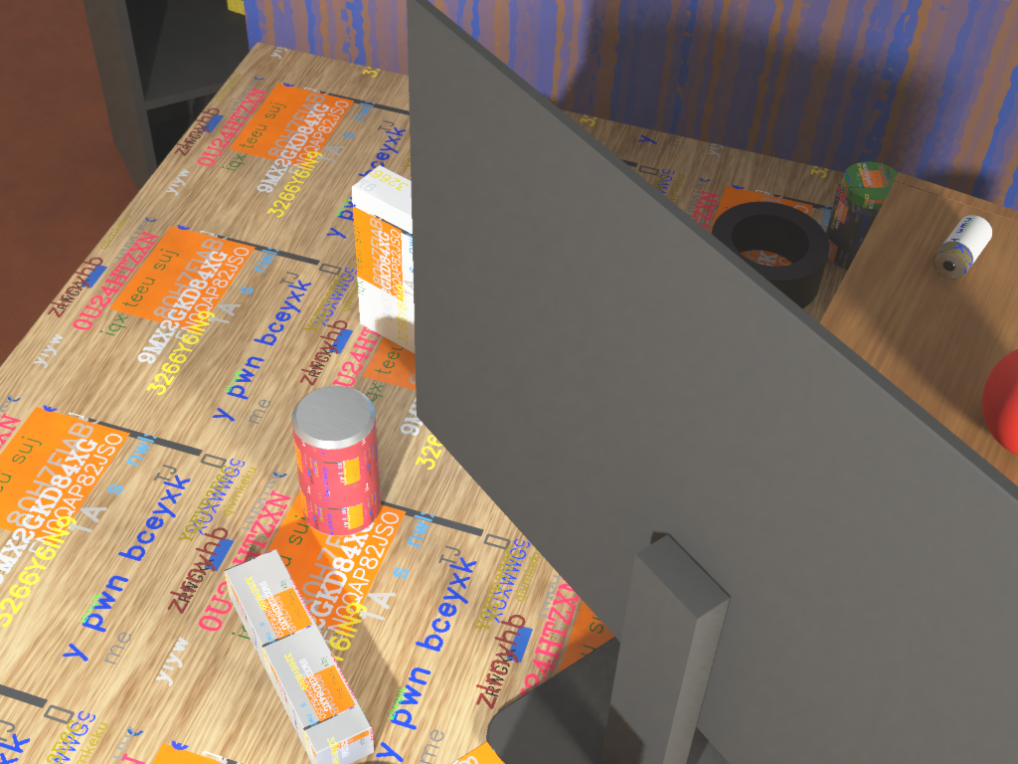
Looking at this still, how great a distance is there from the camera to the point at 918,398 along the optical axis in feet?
3.167

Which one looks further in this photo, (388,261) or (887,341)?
(388,261)

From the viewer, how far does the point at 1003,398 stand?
0.897m

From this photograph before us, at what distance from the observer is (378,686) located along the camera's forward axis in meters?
1.082

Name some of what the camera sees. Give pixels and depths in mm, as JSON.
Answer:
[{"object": "can", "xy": [337, 460], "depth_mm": 1098}, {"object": "battery", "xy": [962, 247], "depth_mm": 1034}]

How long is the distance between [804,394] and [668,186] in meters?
0.856

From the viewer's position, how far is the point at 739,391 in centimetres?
71.6

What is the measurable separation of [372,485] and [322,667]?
164mm

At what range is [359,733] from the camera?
3.324 feet

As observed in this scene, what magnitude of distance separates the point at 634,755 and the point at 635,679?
0.084m

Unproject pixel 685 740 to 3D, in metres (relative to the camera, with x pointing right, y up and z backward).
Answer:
(0.116, -0.236, -0.928)

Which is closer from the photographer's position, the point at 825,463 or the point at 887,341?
the point at 825,463

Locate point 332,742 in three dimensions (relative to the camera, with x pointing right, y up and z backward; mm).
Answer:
(-126, -258, -1007)

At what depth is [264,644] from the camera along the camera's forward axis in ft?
3.477

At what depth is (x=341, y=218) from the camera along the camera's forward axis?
144.7 cm

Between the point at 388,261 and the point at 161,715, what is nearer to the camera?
the point at 161,715

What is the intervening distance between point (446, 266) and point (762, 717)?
352 millimetres

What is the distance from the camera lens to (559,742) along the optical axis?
3.424 feet
